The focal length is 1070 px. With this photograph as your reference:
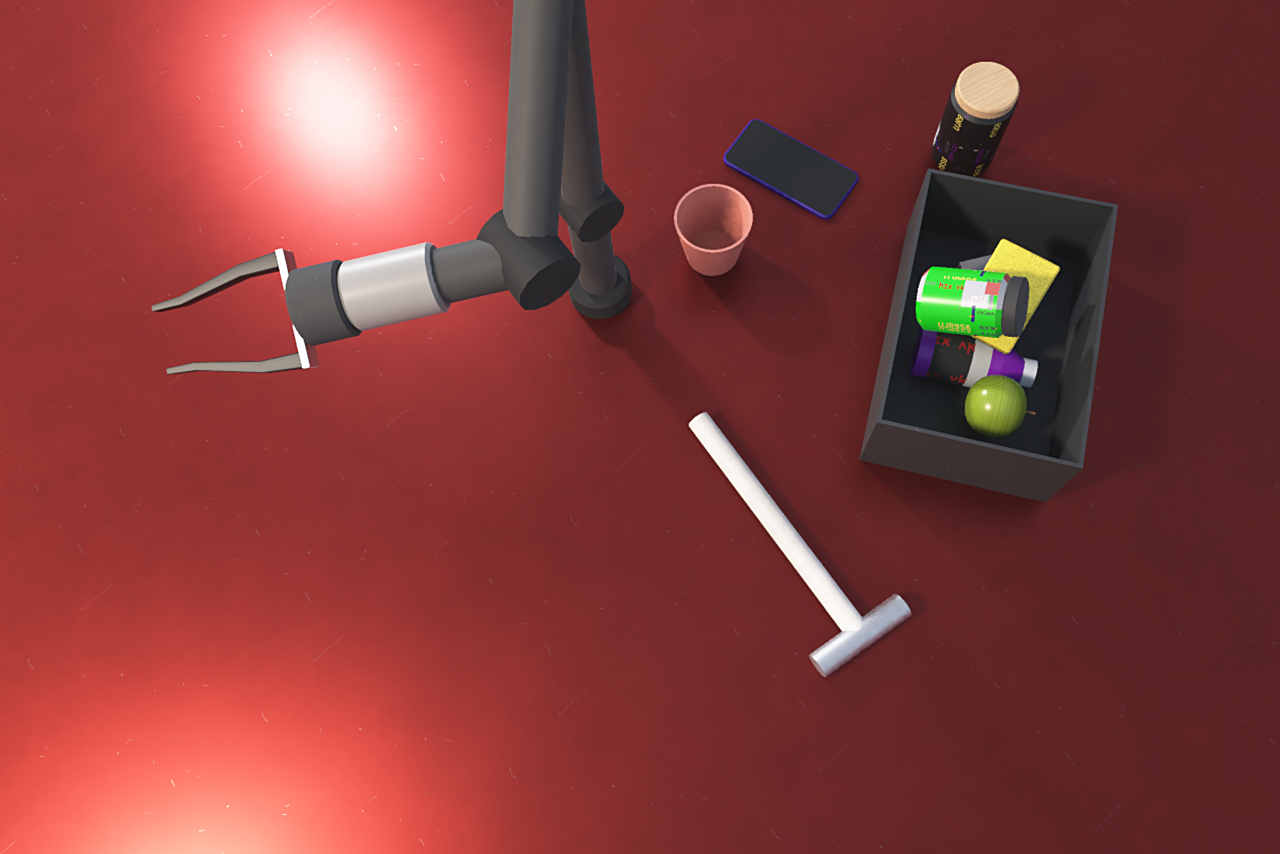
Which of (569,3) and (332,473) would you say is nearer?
(569,3)

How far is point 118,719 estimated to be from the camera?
1120 mm

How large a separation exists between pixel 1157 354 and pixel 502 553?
29.92 inches

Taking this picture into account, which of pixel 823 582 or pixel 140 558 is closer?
pixel 823 582

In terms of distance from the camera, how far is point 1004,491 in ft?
3.772

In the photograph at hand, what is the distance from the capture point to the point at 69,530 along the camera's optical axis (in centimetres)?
119.3

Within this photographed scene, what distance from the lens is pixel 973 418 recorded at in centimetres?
111.8

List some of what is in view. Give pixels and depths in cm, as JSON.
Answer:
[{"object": "hammer", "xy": [803, 559], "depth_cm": 111.5}]

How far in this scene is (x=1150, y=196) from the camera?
126.7 cm

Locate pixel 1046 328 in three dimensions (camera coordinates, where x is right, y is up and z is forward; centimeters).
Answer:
(46.0, 11.1, 121.3)

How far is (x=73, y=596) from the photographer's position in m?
1.167

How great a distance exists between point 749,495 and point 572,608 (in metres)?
0.223

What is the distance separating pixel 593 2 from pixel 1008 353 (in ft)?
2.321

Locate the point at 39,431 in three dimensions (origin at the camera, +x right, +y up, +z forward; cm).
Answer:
(-69.1, -0.5, 123.6)

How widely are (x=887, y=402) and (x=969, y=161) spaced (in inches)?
12.11

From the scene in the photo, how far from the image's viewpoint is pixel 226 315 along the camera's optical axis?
1275mm

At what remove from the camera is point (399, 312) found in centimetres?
81.5
